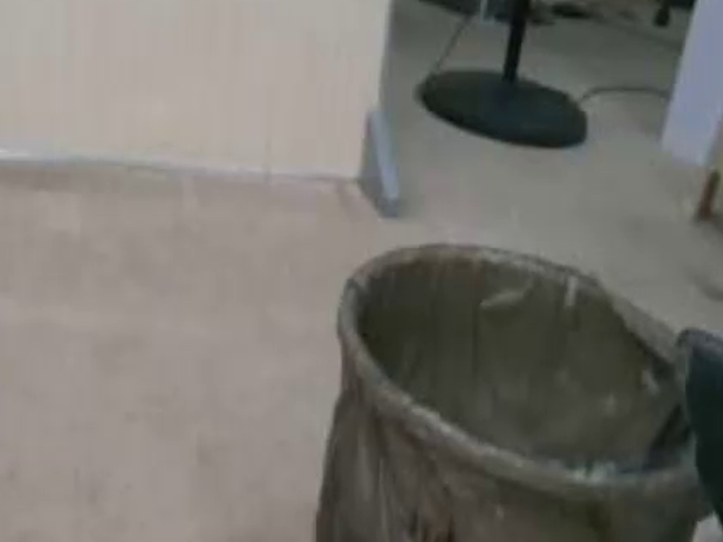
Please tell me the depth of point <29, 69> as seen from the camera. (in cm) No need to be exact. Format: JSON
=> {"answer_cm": 139}
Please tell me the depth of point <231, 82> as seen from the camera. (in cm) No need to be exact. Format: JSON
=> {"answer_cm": 150}
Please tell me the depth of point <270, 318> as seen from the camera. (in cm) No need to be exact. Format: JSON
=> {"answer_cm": 113}
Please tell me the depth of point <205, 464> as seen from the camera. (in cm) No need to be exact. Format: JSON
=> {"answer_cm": 86}
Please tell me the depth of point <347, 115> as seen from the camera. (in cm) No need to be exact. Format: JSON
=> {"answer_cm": 158}
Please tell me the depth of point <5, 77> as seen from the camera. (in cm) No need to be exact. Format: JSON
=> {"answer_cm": 139}
